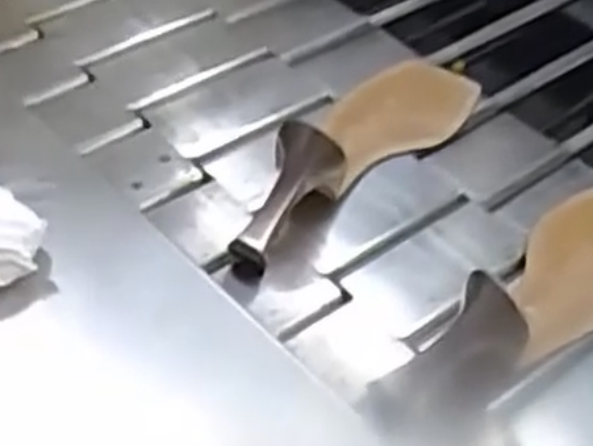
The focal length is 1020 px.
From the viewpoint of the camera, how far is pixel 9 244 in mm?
509

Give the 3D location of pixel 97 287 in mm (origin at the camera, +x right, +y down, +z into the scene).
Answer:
(-107, 35, 545)

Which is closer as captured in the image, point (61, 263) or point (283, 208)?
point (61, 263)

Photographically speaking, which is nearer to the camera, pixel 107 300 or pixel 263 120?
pixel 107 300

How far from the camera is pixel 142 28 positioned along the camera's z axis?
789 millimetres

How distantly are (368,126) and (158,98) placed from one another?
15.1cm

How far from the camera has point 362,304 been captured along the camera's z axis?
60.5cm

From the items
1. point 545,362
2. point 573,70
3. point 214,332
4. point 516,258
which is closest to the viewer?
point 214,332

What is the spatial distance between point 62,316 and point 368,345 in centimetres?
17.3

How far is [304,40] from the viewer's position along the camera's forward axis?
2.625ft

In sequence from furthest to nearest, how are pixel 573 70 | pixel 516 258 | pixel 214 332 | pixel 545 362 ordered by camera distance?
pixel 573 70 → pixel 516 258 → pixel 545 362 → pixel 214 332

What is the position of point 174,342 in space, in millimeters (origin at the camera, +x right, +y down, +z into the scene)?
(-64, 63, 533)

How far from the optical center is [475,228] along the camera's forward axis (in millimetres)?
673

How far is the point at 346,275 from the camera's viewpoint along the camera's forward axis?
0.62 meters

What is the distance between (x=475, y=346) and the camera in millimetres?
538

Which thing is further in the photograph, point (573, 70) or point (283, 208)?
point (573, 70)

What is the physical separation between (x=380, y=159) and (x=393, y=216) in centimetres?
5.2

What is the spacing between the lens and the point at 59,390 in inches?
20.34

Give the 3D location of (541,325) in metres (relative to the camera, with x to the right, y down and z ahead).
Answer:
(0.143, 0.060, 0.601)

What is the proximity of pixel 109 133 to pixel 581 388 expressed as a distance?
0.34 metres

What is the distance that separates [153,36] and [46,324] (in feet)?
1.06

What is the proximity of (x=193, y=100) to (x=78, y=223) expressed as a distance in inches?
7.86

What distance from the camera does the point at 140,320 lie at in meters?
0.54
